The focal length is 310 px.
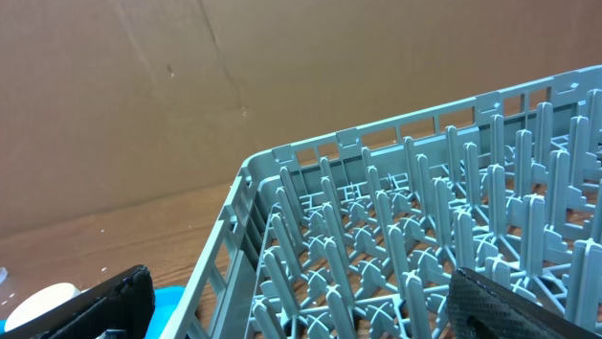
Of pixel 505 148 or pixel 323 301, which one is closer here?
pixel 323 301

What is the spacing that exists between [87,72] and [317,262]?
1.812ft

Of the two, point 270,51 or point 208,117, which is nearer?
point 270,51

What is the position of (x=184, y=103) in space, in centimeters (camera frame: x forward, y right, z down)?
(59.7, -22.6, -12.7)

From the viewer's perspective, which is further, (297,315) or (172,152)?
(172,152)

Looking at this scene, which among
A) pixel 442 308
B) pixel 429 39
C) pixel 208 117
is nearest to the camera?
pixel 442 308

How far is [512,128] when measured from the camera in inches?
16.48

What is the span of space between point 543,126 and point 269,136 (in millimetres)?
432

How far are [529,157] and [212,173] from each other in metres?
0.547

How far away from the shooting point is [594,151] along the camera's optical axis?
1.214 ft

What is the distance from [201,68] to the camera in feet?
1.858

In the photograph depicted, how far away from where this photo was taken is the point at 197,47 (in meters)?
0.549

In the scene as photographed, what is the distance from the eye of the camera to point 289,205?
0.388 metres

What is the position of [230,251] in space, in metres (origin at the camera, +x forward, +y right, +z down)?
(0.323, -0.074, 0.085)

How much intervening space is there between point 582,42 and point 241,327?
678 millimetres

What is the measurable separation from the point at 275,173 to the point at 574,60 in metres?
0.549

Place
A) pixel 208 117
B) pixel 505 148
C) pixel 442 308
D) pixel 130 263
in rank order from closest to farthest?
pixel 442 308, pixel 505 148, pixel 130 263, pixel 208 117

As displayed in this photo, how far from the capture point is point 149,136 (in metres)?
0.631

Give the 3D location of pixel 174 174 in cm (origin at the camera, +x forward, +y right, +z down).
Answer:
(66.8, -27.3, 1.1)

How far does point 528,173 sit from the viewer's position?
0.336 metres

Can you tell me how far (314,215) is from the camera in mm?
430

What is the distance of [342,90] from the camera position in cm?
57.3

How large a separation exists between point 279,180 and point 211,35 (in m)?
0.290
